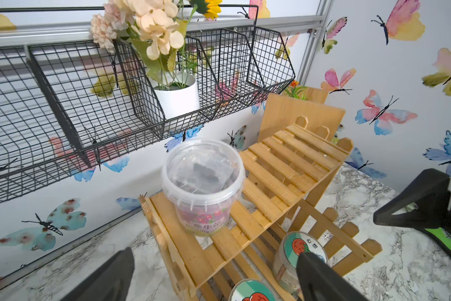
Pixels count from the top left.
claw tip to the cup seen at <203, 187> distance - 0.05 meters
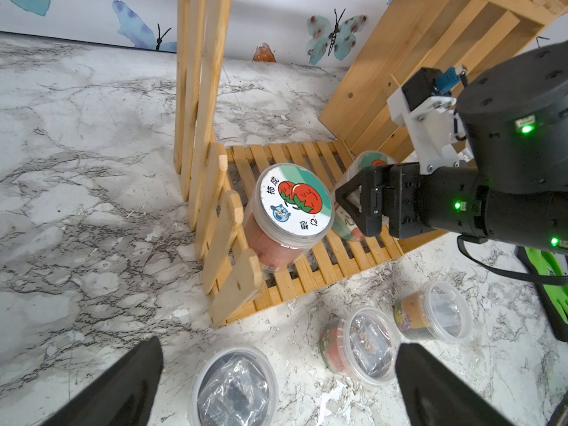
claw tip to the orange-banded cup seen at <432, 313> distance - 0.27 meters
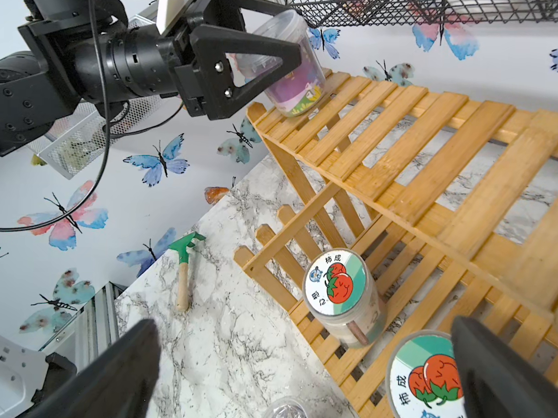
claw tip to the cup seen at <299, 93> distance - 0.21 meters
